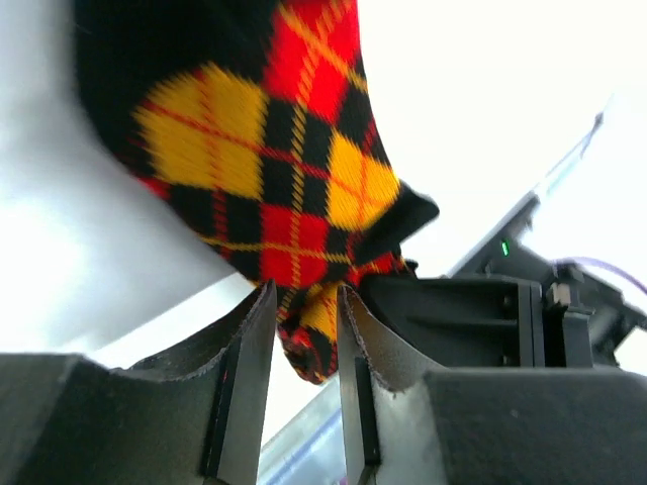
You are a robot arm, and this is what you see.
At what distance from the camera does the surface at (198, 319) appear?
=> approx. 15.6 cm
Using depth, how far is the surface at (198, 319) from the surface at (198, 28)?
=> approx. 10.4 cm
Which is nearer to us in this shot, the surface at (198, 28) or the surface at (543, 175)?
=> the surface at (198, 28)
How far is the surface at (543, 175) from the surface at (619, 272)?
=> approx. 32.9 cm
